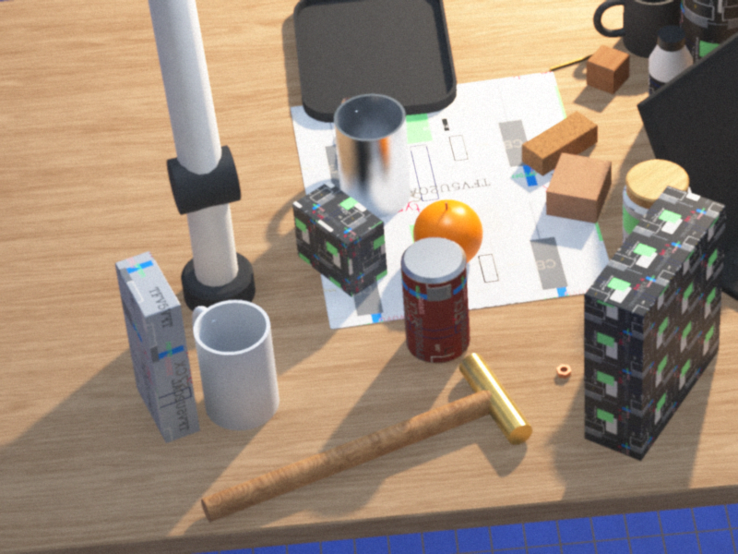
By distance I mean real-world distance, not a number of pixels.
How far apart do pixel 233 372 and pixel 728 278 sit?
537mm

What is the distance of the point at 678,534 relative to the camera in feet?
11.932

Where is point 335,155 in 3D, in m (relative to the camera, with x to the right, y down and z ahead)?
(-0.037, -0.135, 2.901)

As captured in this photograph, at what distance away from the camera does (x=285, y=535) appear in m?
2.527

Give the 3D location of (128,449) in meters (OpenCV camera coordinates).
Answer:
(-0.240, 0.172, 2.605)

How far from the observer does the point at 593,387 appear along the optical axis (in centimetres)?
251.7

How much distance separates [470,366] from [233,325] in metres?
0.241

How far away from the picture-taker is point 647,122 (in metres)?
2.651

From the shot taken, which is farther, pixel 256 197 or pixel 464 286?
pixel 256 197

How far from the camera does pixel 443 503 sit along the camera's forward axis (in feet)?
8.295

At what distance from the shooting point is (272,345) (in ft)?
8.846

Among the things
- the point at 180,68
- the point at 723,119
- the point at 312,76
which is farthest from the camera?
the point at 312,76

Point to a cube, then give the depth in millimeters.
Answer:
[607, 69], 2928 millimeters

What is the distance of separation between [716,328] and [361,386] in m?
0.363

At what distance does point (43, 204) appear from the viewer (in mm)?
2874

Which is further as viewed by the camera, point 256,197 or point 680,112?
point 256,197

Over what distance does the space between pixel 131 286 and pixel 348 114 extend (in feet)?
1.319

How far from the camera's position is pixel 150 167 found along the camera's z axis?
290.8 cm
